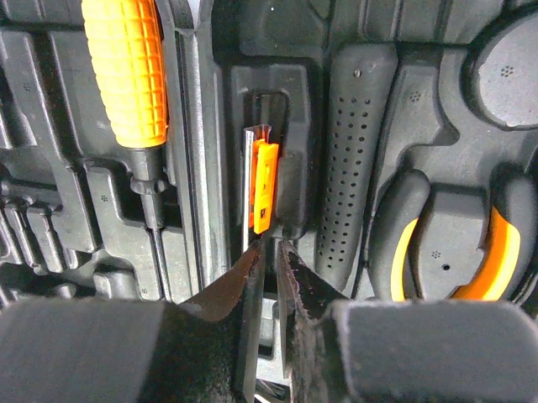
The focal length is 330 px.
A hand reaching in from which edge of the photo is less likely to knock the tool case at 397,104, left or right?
left
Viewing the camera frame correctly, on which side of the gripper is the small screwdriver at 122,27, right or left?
left
